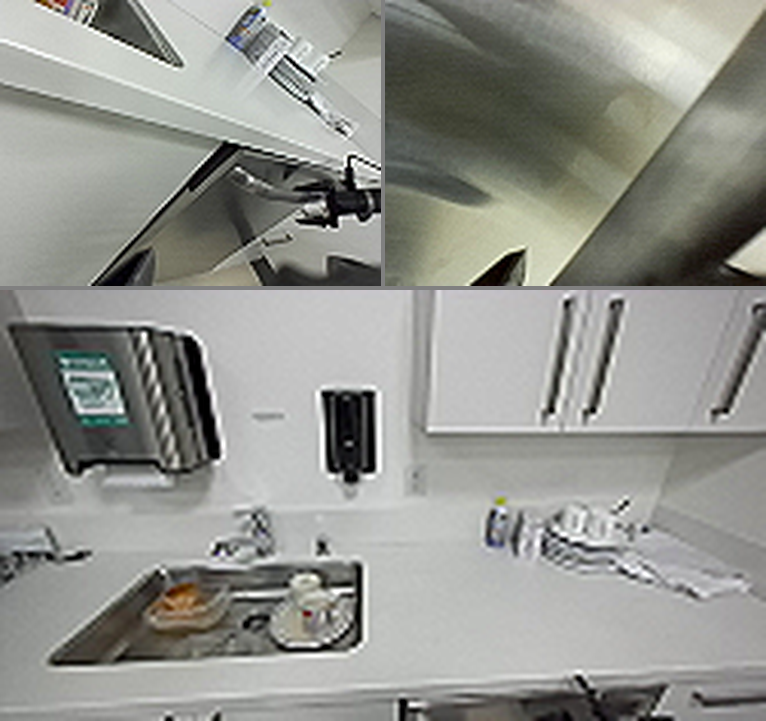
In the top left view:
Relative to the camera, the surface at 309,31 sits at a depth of 49.2 inches.
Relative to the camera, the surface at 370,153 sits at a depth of 50.7 inches.
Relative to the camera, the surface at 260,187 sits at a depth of 23.5 inches.
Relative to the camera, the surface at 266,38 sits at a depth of 42.0 inches.
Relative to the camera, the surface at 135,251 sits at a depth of 27.1 inches.
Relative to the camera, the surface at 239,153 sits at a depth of 19.8 inches.
